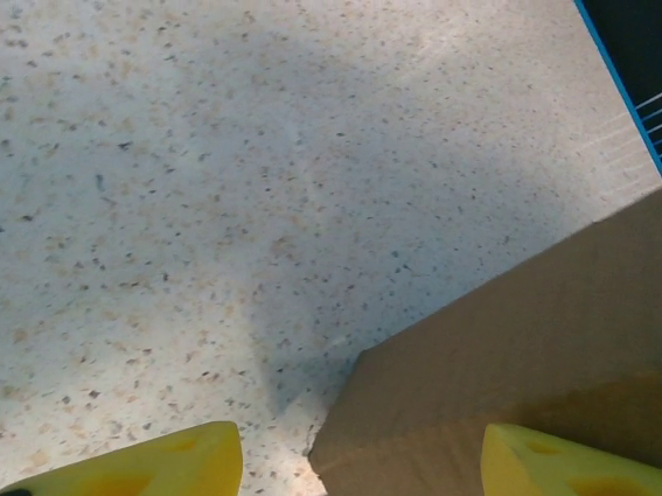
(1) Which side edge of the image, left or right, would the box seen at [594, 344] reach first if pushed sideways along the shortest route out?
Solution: right
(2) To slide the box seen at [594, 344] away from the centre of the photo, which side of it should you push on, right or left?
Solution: left
